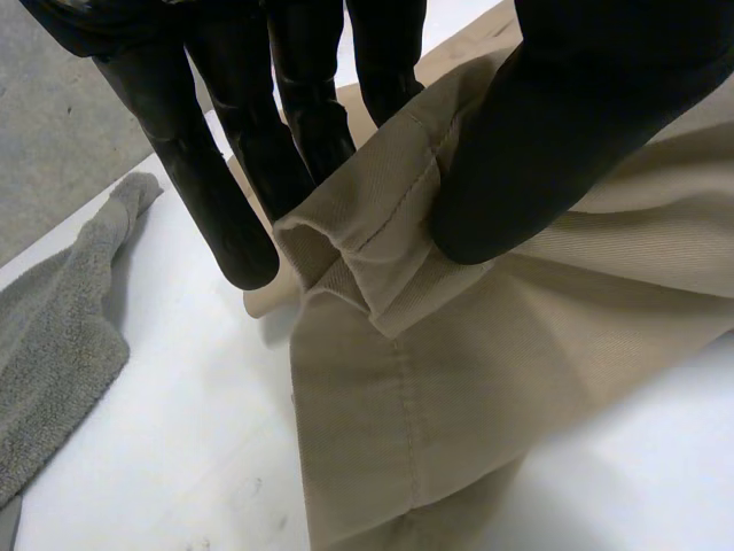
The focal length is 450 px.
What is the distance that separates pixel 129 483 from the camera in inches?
9.72

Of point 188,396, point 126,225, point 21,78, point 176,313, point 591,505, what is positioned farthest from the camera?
point 21,78

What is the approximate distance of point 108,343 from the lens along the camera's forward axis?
311 millimetres

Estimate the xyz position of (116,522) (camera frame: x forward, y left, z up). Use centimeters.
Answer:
(23.4, 13.2, -12.8)

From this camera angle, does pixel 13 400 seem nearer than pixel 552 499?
No

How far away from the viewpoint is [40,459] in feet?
0.909

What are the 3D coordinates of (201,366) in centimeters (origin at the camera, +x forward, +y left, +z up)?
(28.4, 10.6, -5.5)

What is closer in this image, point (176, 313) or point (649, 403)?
point (649, 403)

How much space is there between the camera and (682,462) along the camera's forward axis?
17.3cm

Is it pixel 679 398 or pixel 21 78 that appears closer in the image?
pixel 679 398

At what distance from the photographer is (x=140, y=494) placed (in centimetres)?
23.9

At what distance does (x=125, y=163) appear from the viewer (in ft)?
2.074

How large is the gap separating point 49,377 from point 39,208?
409mm

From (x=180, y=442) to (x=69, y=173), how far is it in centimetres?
51.3

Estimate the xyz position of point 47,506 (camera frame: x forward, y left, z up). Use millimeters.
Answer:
(260, 187, -133)

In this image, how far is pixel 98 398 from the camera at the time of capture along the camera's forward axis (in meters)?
0.303

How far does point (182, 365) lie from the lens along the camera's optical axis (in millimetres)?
292

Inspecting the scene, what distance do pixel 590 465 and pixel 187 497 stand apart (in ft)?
0.621

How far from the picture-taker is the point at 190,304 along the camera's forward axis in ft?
1.090

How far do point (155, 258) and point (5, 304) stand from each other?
0.187 meters

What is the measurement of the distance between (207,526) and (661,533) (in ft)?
0.626

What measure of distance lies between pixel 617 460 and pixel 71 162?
687 mm

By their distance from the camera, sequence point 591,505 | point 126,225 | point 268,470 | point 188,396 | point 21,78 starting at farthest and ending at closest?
point 21,78, point 126,225, point 188,396, point 268,470, point 591,505
